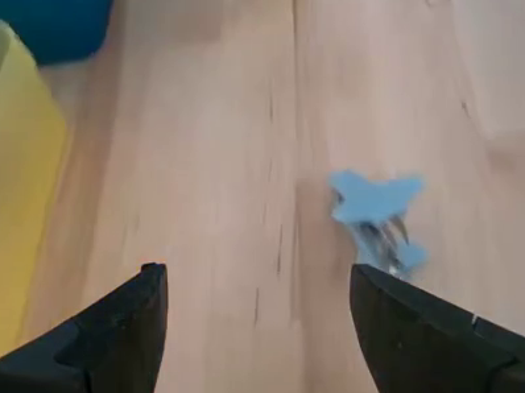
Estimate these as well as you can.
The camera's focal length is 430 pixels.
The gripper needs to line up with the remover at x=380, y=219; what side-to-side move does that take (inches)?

Roughly 1.9 in to the right.

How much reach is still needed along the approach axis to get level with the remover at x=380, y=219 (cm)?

Estimated 5.2 cm.

